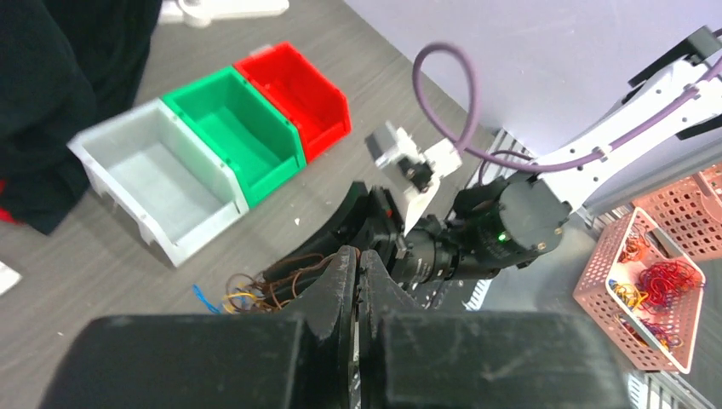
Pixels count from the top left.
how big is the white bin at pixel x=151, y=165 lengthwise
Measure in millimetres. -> 187mm
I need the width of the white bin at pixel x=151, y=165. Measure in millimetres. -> 124mm
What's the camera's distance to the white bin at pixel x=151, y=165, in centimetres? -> 51.1cm
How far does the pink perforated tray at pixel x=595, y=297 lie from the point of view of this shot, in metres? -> 0.692m
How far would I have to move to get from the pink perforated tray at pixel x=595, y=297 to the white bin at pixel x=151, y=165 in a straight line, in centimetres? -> 79.3cm
